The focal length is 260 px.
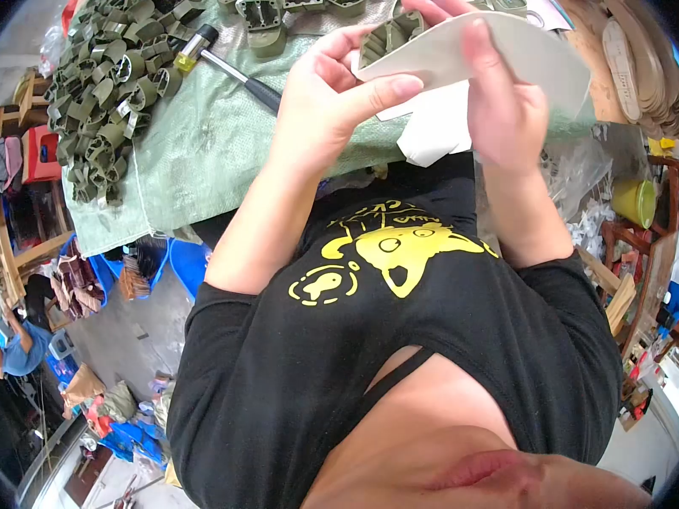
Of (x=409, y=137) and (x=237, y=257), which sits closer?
(x=237, y=257)

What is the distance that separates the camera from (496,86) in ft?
0.333

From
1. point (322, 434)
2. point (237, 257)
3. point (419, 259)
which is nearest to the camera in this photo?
point (322, 434)

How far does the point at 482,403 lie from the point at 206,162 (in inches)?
16.44

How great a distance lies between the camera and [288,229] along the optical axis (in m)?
0.252

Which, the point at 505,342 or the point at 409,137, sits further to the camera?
the point at 409,137

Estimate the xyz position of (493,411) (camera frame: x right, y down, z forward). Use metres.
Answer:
(0.104, 0.105, 0.130)

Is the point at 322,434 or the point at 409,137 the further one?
the point at 409,137

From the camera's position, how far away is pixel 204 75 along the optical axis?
0.918 feet

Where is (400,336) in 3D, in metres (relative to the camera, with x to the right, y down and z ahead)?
(0.045, 0.060, 0.184)

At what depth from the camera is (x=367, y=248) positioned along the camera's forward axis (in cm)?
25.9

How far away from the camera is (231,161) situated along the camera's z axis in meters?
0.326

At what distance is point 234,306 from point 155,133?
1.050 feet

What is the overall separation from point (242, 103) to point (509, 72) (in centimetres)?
32.8

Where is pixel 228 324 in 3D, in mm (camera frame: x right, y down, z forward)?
(-105, 66, 227)

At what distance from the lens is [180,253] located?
42.51 inches

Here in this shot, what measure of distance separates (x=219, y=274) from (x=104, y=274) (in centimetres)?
174.5

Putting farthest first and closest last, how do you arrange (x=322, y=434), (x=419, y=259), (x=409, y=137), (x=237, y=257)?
(x=409, y=137) → (x=237, y=257) → (x=419, y=259) → (x=322, y=434)

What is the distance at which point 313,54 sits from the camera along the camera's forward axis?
0.453 ft

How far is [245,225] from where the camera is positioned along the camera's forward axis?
0.245m

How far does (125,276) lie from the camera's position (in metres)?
1.065

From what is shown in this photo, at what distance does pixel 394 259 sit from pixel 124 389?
3.083m

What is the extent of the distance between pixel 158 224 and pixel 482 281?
1.458 ft
